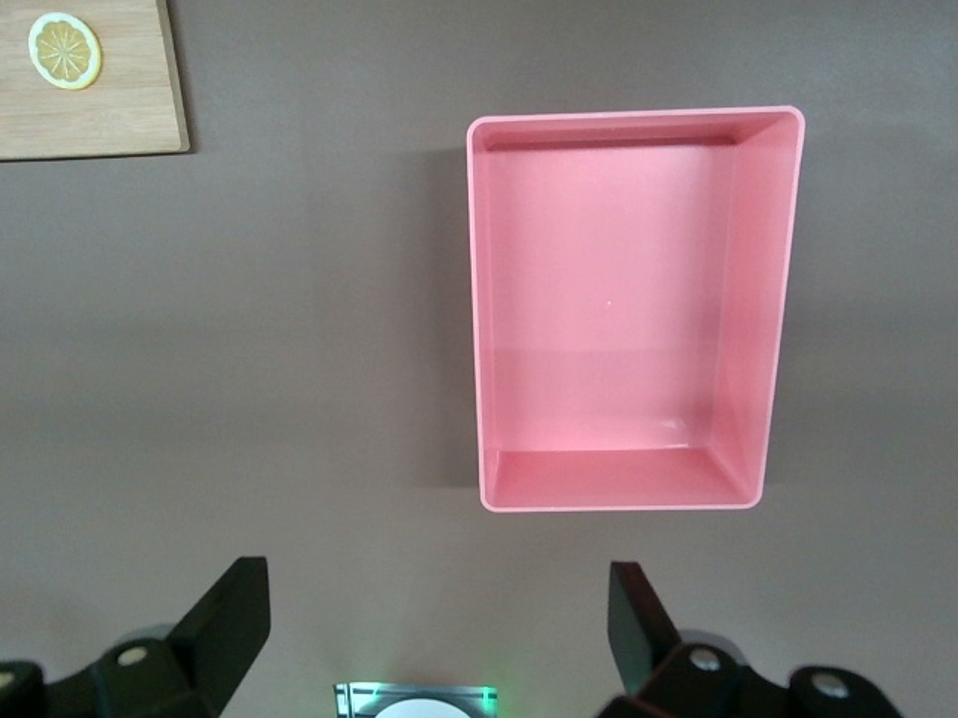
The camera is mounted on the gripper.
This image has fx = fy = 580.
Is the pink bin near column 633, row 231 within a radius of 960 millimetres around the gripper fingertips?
yes

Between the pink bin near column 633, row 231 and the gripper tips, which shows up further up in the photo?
the pink bin near column 633, row 231

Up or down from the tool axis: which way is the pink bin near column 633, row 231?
up

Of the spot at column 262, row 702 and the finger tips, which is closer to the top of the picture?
the finger tips

